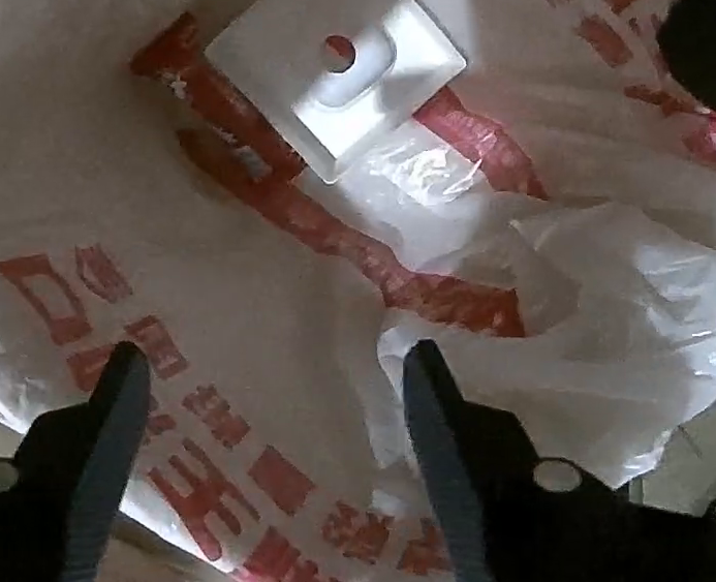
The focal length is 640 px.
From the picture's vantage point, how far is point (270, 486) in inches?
8.28

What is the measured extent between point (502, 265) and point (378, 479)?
10.3 centimetres

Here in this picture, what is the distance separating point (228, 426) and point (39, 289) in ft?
0.263

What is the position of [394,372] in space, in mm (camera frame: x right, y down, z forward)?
(16, 35, 272)

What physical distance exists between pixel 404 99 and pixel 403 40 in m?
0.031

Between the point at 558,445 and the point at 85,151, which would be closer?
the point at 558,445

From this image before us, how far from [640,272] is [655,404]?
0.154ft

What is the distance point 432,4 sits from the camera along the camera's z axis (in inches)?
11.47

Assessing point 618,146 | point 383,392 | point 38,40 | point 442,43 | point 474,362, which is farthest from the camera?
point 442,43

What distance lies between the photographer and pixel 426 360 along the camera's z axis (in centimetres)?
11.0

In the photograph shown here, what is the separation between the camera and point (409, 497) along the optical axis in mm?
226

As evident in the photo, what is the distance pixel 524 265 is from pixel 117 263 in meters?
0.159

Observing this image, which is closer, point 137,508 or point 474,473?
point 474,473

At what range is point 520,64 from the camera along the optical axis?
0.905 feet

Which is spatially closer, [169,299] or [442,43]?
[169,299]

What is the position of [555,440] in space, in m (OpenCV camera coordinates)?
(0.062, 0.048, 0.190)

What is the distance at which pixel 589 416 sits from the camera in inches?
7.36

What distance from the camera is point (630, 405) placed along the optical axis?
0.593ft

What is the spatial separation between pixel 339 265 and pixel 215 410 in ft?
0.437

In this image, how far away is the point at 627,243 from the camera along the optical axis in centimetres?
21.1

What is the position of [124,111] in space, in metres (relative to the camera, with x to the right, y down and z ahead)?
(-0.106, -0.081, 0.267)

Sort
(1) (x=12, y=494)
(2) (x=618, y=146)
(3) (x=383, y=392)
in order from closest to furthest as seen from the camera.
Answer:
1. (1) (x=12, y=494)
2. (2) (x=618, y=146)
3. (3) (x=383, y=392)

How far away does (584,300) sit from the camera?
0.211 meters
